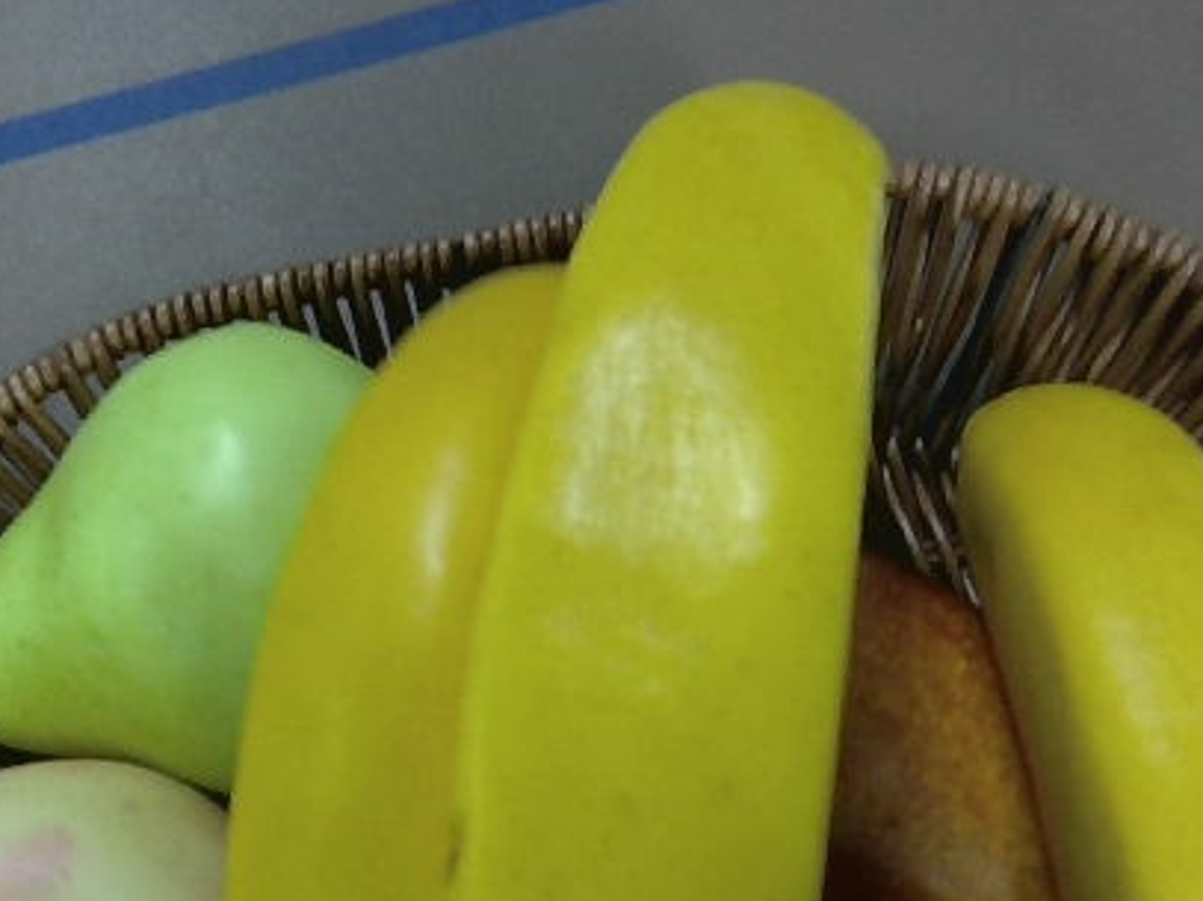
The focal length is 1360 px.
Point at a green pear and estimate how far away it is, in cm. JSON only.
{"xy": [104, 630], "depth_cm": 19.7}
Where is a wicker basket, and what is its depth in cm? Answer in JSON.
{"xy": [1018, 279], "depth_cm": 24.6}
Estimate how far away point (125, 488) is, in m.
0.197
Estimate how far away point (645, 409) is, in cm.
13.2
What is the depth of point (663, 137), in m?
0.161
